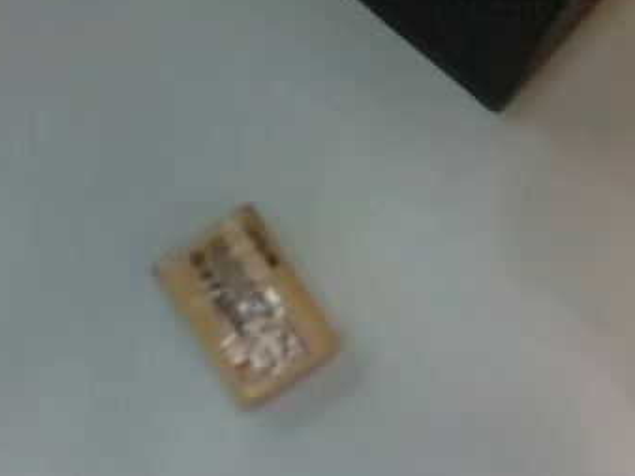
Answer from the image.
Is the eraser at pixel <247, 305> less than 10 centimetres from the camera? no
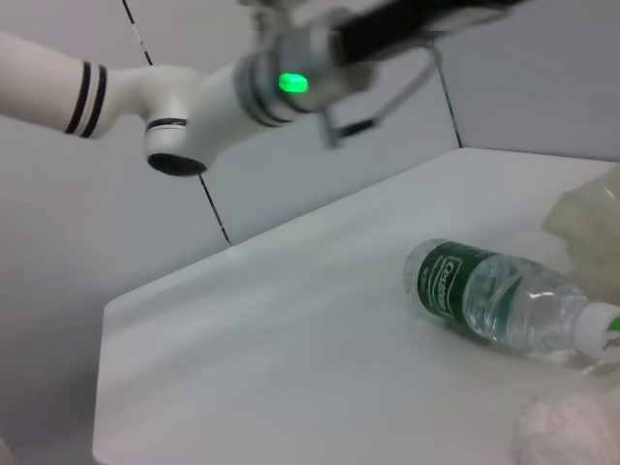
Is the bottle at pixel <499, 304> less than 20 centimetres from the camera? no
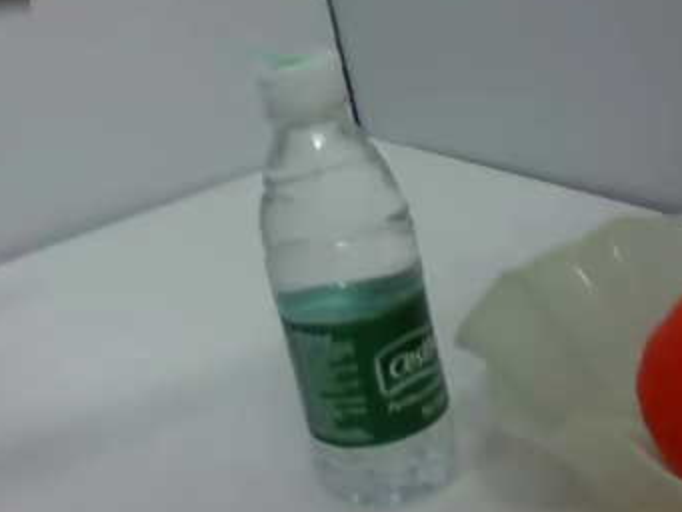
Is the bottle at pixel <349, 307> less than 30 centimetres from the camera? no
